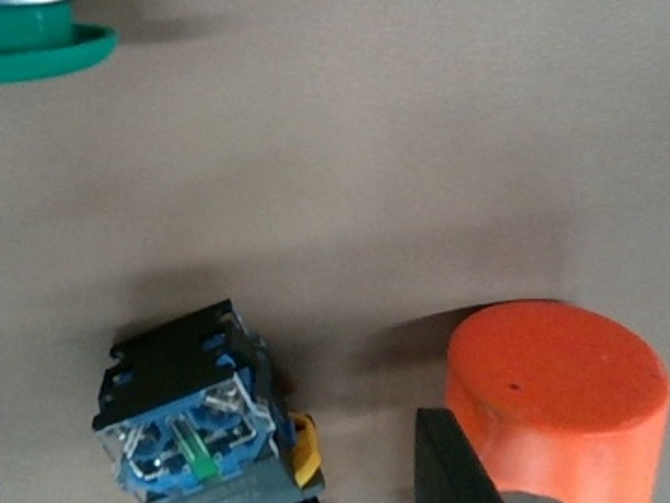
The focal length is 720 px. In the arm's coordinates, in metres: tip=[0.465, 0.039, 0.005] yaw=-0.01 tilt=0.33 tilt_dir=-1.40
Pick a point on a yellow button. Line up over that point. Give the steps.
Yellow button: at (212, 446)
Where the gripper would land: (209, 428)
Error right in the picture ≈ 0.001 m
Error up in the picture ≈ 0.004 m
Picture right, in the arm's axes = (cos(yaw), sin(yaw)) = (cos(-0.01), sin(-0.01)) = (1.000, -0.010)
Picture up, in the arm's axes = (-sin(yaw), cos(yaw)) = (0.010, 1.000)
Move = error right × picture right + error up × picture up = 0.001 × (1.000, -0.010) + 0.004 × (0.010, 1.000) = (0.001, 0.004) m
Goal = tip + move = (0.465, 0.039) + (0.001, 0.004) = (0.466, 0.043) m
Length of the move = √(0.001² + 0.004²) = 0.004 m
Already lined up (within 0.02 m)? 0.004 < 0.02, so yes
